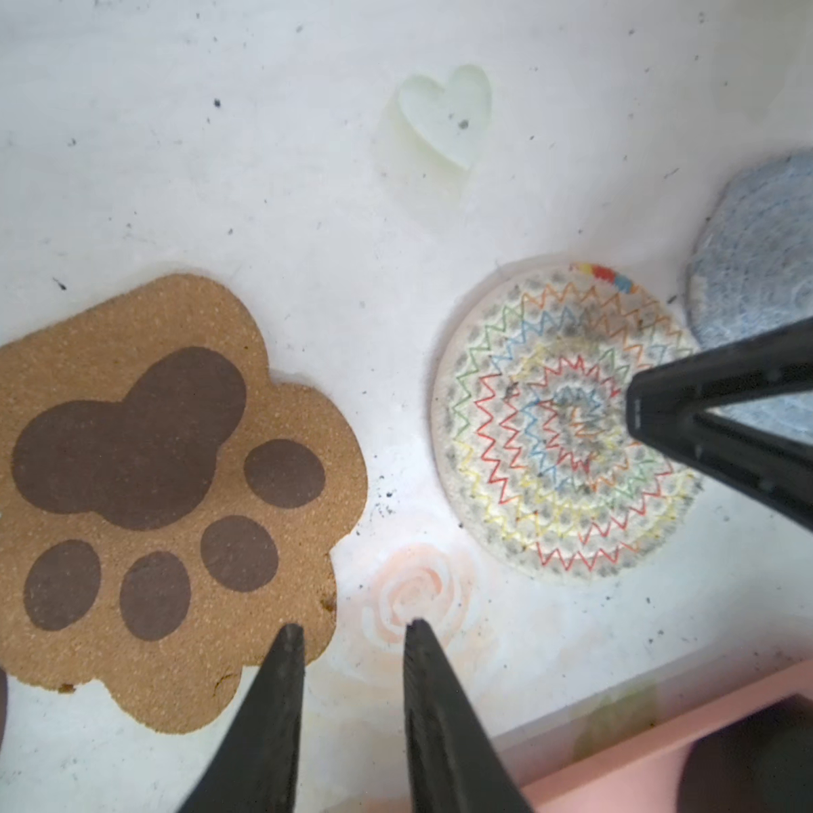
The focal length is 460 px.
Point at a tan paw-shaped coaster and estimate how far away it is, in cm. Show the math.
Position in the image: (171, 478)
Opposite edges: (73, 318), (234, 689)
Apparent span = sqrt((234 - 73)^2 + (689 - 318)^2) = 404 px
True span: about 11.5 cm
Depth = focal length * true span / apparent span = 460 * 11.5 / 404 = 13.1 cm
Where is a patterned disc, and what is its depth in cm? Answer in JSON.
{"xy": [564, 495], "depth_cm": 15.7}
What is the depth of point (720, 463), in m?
0.113
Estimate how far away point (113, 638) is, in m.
0.134
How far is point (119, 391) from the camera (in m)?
0.135
